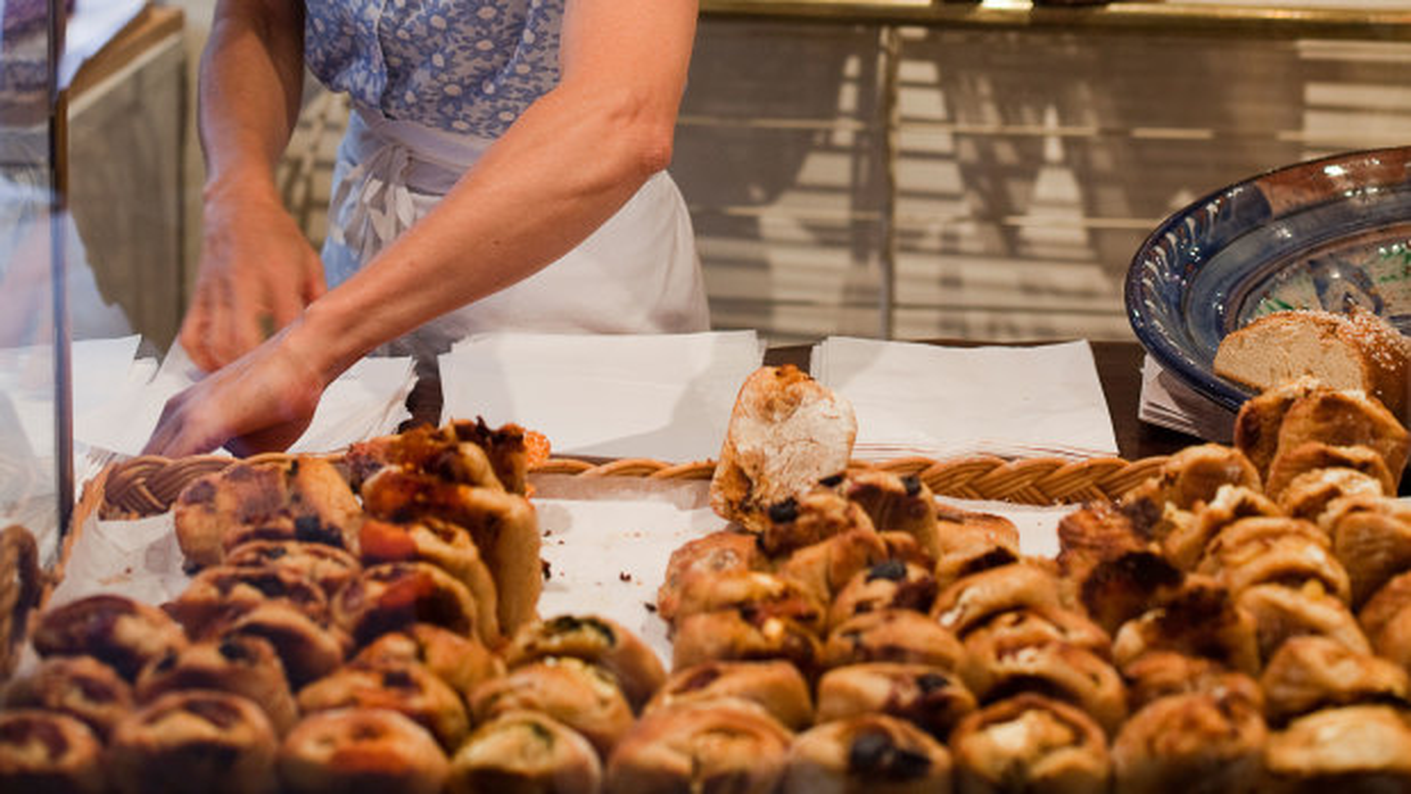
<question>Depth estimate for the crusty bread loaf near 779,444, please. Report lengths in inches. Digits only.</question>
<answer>51.3</answer>
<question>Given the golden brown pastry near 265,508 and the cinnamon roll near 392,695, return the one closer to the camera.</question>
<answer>cinnamon roll</answer>
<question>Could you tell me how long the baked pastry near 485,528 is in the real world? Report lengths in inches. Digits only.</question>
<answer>3.8</answer>
